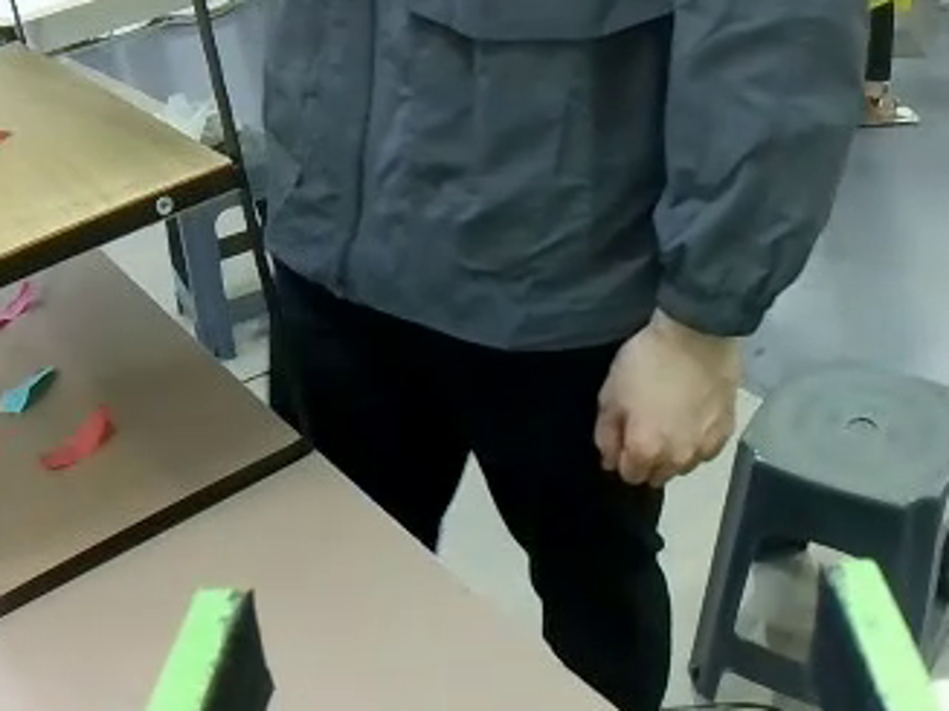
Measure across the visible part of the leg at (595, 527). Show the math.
Physical size ≈ 11.6 cm
Edge pixels: (527, 549), (660, 507)
Size in pixels = √((660 - 527)² + (549 - 507)²) = 139 px
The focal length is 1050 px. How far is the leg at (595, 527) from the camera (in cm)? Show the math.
Distance from the camera = focal length × physical size / size in pixels = 1050 × 11.6 / 139 = 87.6 cm
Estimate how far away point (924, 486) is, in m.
1.081
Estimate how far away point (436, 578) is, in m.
0.445
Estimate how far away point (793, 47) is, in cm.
47.3
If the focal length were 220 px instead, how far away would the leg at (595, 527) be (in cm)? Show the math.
Distance from the camera = focal length × physical size / size in pixels = 220 × 11.6 / 139 = 18.4 cm
